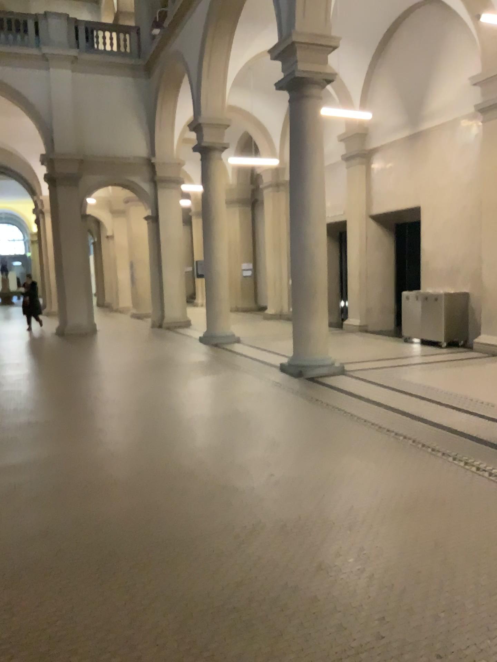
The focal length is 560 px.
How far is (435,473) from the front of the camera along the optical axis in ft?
13.8

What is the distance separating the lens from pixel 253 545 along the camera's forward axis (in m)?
3.18

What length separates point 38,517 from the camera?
11.9ft

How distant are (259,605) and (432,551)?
107cm

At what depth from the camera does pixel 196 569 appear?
9.68ft

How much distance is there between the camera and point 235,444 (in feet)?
16.3

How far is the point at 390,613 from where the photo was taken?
254cm

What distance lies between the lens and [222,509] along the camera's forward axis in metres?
3.67

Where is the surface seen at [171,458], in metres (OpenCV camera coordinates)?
(-0.65, 1.13, 4.70)

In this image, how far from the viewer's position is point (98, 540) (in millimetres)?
3297

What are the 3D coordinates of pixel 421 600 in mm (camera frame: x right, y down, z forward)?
(827, 1310, 2631)

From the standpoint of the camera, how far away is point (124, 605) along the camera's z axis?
2.66m

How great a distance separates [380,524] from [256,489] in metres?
0.96

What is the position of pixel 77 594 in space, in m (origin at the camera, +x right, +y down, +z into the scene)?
(-0.84, 1.35, 2.76)
